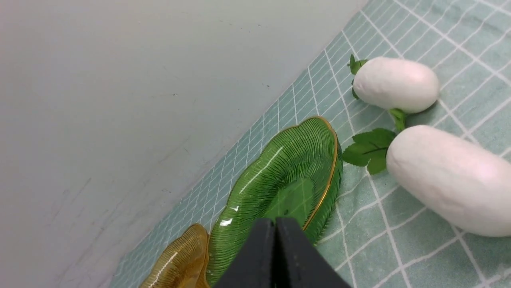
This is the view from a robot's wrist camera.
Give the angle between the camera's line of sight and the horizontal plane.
18 degrees.

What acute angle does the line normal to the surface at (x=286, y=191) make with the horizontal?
90 degrees.

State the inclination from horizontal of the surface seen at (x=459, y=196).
29 degrees.

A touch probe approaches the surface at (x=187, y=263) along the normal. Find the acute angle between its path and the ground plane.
49 degrees.

